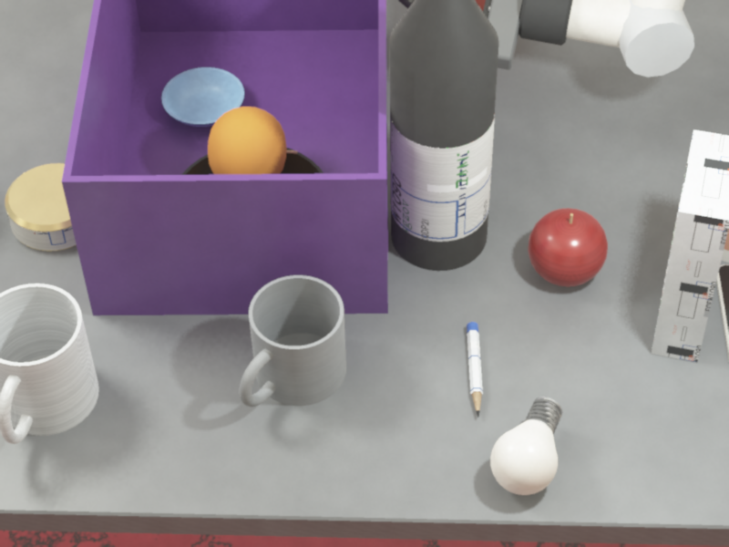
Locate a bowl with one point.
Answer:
(202, 96)

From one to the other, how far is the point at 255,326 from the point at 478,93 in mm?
260

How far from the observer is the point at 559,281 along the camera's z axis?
138.8cm

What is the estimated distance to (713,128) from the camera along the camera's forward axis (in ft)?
5.060

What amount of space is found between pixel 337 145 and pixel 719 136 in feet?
1.314

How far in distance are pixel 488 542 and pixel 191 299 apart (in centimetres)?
74.9

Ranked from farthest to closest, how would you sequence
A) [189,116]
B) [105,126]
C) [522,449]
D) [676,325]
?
[189,116] > [105,126] > [676,325] > [522,449]

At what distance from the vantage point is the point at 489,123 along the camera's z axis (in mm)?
1323

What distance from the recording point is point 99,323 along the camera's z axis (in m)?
1.398

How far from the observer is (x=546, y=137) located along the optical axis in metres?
1.538

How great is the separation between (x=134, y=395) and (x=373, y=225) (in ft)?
0.817

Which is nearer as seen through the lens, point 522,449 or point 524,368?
point 522,449

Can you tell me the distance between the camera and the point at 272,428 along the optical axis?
1.322 m

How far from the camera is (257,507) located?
4.175 ft

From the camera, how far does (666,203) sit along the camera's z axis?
1479mm

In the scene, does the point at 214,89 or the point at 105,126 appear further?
the point at 214,89

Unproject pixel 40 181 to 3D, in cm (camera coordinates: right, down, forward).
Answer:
(-29.7, -8.4, 146.3)

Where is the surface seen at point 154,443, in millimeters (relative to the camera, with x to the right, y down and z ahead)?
(-173, 140, 1314)
